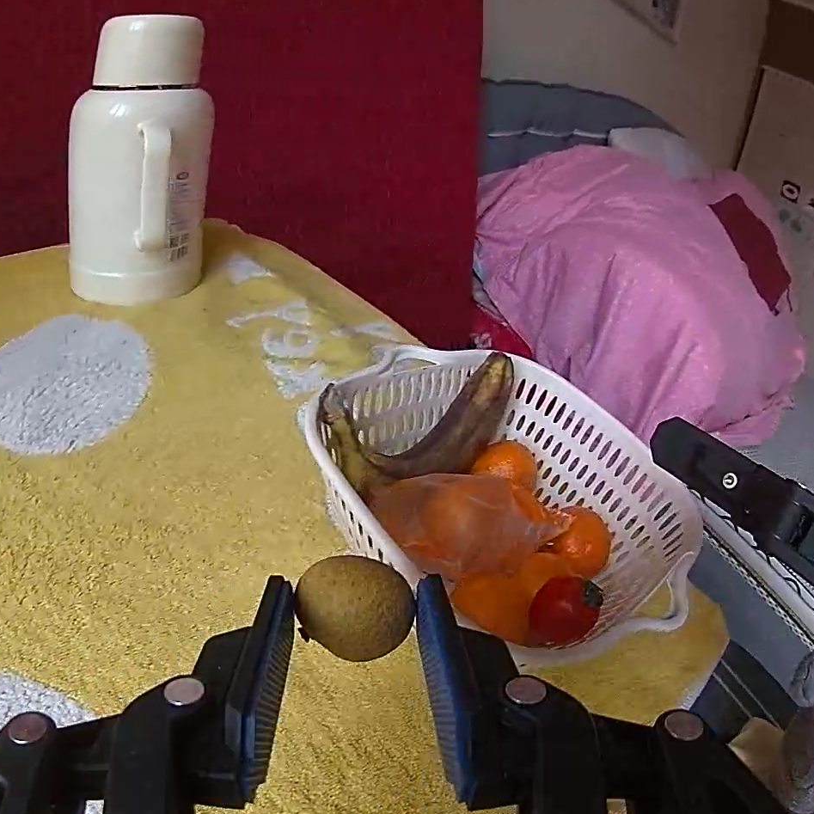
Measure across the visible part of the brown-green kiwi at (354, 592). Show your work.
True size ≈ 2.6 cm
Endpoints: (354, 555), (354, 662)
Size in the image = 662 - 555 = 107 px
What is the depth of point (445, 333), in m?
1.31
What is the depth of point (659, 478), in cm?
24.3
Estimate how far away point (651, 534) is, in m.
0.24
